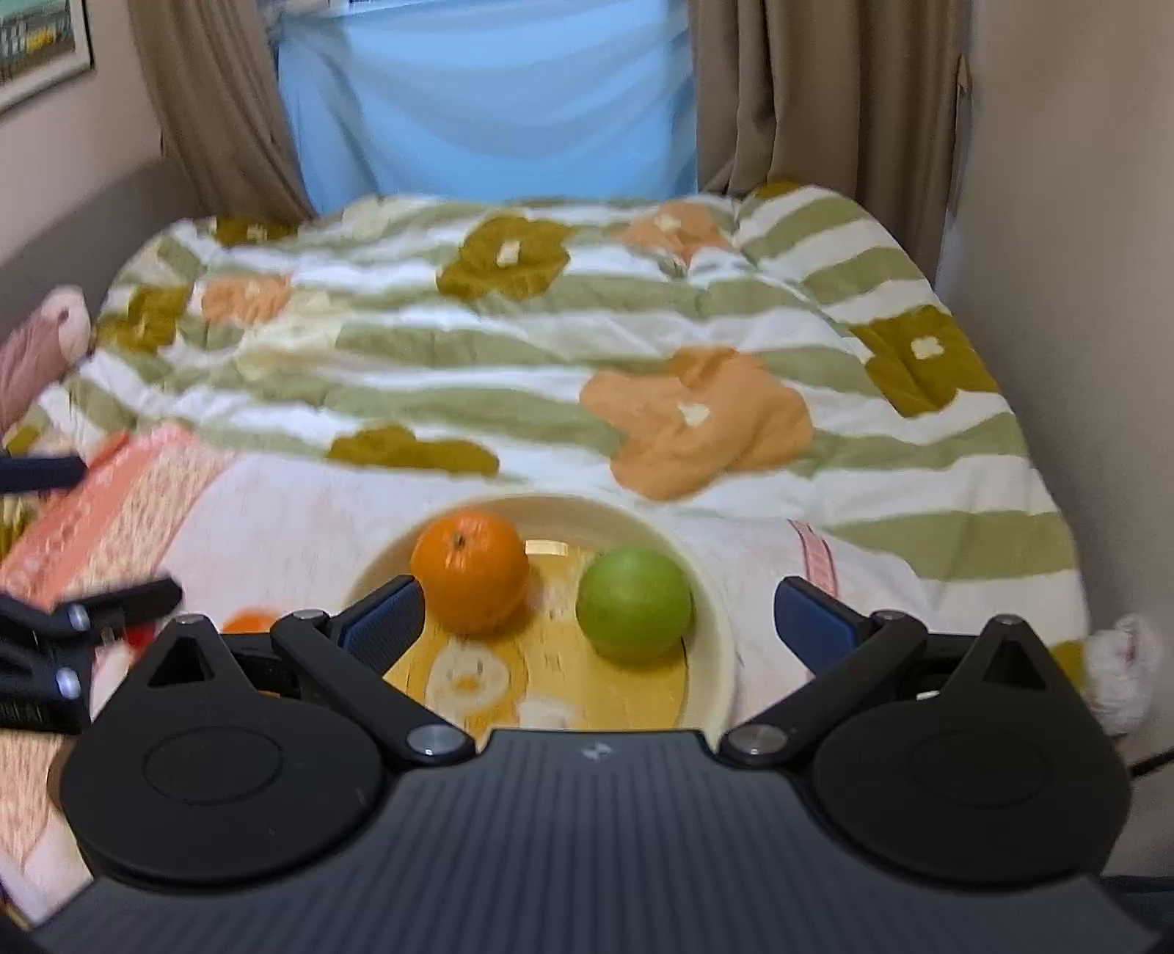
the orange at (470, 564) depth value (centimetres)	25.0
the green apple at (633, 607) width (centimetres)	5.3
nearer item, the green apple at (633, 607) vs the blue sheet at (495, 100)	green apple
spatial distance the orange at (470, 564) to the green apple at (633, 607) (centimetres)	7.9
